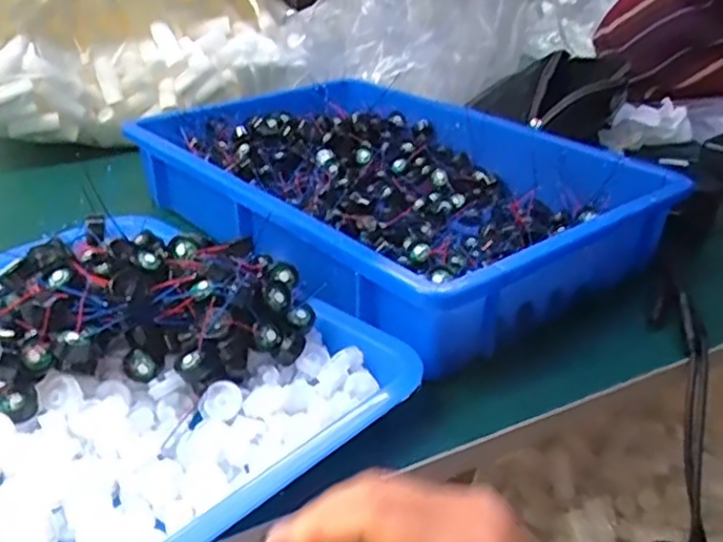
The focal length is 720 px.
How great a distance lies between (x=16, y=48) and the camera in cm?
70.4

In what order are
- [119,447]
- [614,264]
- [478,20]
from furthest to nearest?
[478,20] → [614,264] → [119,447]

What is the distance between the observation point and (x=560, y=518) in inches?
25.80

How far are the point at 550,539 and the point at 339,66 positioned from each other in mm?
529

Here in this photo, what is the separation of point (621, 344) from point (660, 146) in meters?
0.35

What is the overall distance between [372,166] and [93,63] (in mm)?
323

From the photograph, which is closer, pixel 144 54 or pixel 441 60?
pixel 144 54

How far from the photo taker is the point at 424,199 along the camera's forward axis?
65.4 centimetres

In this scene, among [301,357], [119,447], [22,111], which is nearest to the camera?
[119,447]

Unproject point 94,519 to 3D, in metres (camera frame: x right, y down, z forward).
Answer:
(-0.126, 0.118, 0.339)

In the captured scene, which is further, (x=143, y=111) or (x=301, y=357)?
(x=143, y=111)

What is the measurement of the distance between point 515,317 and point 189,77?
47.0 centimetres

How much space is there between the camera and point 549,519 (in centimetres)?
66.3

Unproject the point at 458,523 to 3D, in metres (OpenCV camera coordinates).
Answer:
(0.036, 0.093, 0.264)

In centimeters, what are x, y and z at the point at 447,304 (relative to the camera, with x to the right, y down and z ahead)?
(4.9, 1.9, 40.9)

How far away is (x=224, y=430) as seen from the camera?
0.39m

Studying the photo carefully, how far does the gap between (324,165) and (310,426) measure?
0.34 meters

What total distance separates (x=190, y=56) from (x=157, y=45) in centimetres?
4.0

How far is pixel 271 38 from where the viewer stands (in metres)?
0.80

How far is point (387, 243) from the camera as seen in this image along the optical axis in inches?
22.33

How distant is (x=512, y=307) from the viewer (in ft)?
1.53

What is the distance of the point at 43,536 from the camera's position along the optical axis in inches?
12.96

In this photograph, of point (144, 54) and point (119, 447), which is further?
point (144, 54)
